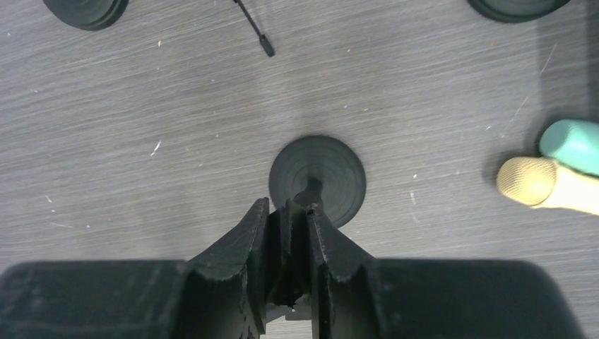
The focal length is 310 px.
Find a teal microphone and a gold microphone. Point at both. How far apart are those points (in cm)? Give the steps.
Teal microphone: pixel (568, 145), depth: about 26.9 cm
Gold microphone: pixel (537, 183), depth: about 27.6 cm
Gap across the image: about 4.1 cm
Depth gap = 27.6 - 26.9 = 0.7 cm
Straight-line distance = sqrt(gap across the image^2 + depth gap^2) = sqrt(4.1^2 + 0.7^2) = 4.2 cm
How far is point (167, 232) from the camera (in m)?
0.400
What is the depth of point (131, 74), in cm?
36.2
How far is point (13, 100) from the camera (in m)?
0.394
